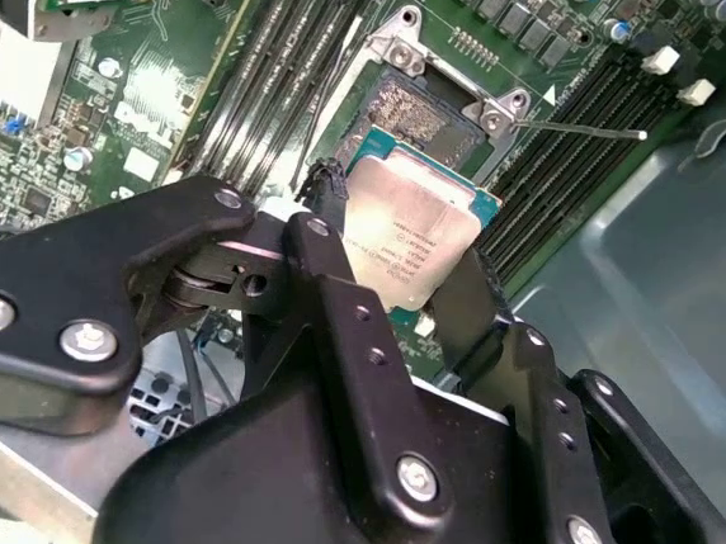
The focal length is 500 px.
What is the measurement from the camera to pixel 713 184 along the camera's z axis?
0.613 feet

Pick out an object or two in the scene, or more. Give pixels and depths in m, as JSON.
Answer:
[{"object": "cpu", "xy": [408, 241], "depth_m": 0.156}]

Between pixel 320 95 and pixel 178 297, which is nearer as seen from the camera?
pixel 178 297

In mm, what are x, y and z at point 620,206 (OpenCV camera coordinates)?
(116, -30, 227)

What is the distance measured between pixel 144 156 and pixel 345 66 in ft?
0.328

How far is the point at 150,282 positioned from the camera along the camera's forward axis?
0.088m

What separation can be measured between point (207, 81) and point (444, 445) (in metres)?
0.153

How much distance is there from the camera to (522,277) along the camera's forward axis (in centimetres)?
25.0

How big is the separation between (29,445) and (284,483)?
3.1 cm

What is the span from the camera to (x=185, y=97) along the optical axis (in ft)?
0.697

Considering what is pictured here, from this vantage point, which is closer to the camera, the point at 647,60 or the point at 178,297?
the point at 178,297

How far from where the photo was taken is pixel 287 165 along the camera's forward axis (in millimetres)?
224

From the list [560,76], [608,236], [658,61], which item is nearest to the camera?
[658,61]

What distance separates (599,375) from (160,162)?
0.198m

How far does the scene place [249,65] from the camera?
20.1cm

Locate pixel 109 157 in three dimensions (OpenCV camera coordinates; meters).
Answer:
(-0.115, -0.052, 0.227)

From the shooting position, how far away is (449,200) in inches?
5.91

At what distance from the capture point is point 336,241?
4.47 inches
